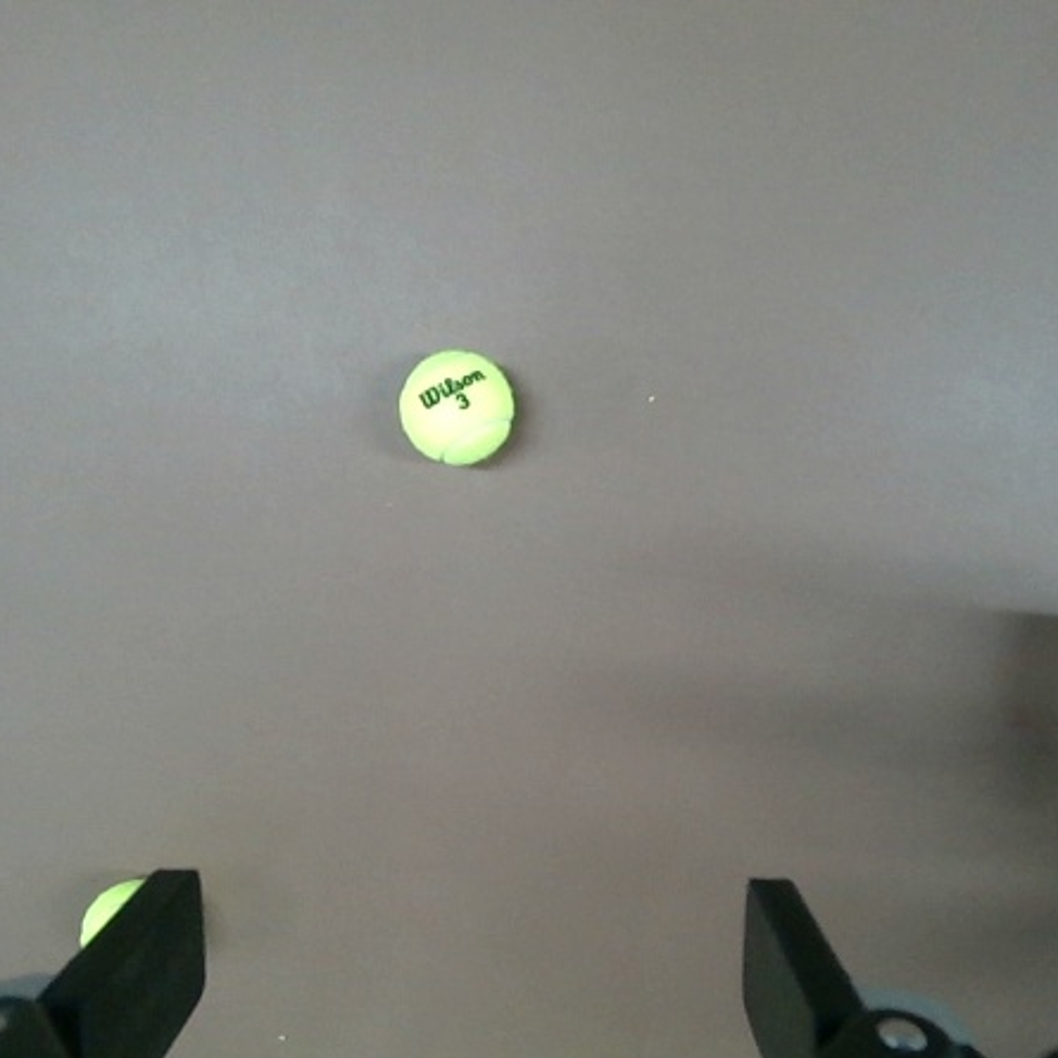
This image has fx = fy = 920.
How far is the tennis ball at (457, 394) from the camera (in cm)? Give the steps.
Physical size ≈ 6.7 cm
Edges: (457, 350), (457, 464)
Size in the image = 464 - 350 = 114 px
Distance = focal length * physical size / size in the image = 920 * 6.7 / 114 = 54.1 cm
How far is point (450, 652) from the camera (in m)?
0.625
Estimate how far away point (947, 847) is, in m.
0.640
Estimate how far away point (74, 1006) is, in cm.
11.7
